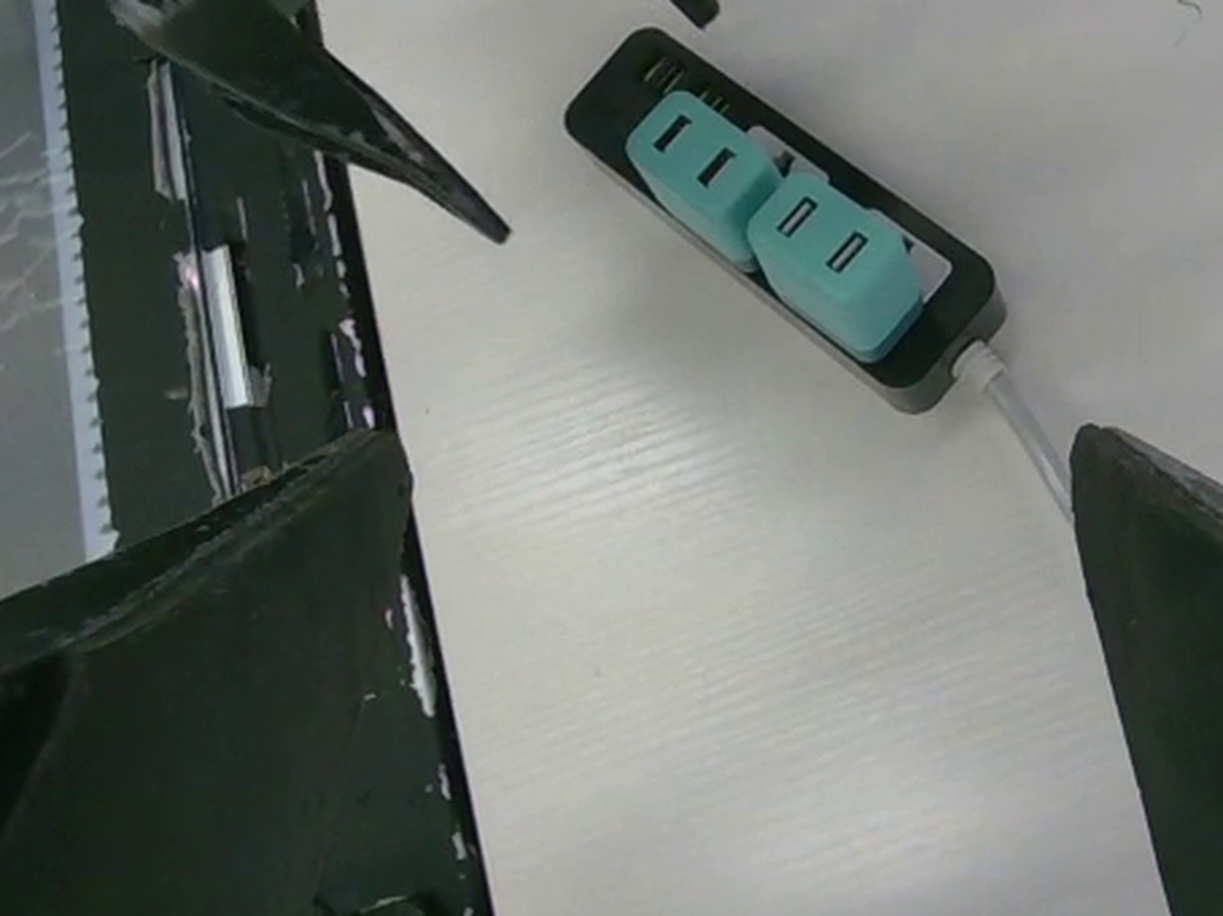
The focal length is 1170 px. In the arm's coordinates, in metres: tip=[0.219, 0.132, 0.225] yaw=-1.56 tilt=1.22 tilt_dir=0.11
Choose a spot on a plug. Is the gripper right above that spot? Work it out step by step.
Plug: at (831, 249)
Going straight down, the gripper lands at: (924, 599)
Offset right in the image ≈ -0.011 m
Offset up in the image ≈ 0.082 m
Image right, in the arm's axes = (cos(yaw), sin(yaw)) = (cos(-1.56), sin(-1.56)) = (0.011, -1.000)
Image up, in the arm's axes = (-sin(yaw), cos(yaw)) = (1.000, 0.011)
Move = offset right · image right + offset up · image up = -0.011 · (0.011, -1.000) + 0.082 · (1.000, 0.011) = (0.082, 0.012) m
Goal = tip + move = (0.219, 0.132) + (0.082, 0.012) = (0.301, 0.144) m
Length of the move = √(0.082² + 0.012²) = 0.083 m
Lined up (within 0.02 m)? 0.083 ≥ 0.02, so no
